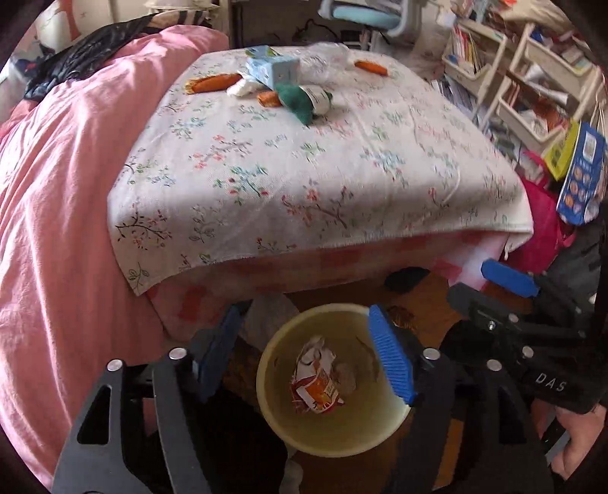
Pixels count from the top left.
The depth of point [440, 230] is 10.2 inches.
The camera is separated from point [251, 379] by 16.2 inches.
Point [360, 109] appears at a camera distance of 10.2 inches.
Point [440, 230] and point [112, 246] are 14.3 inches apart.
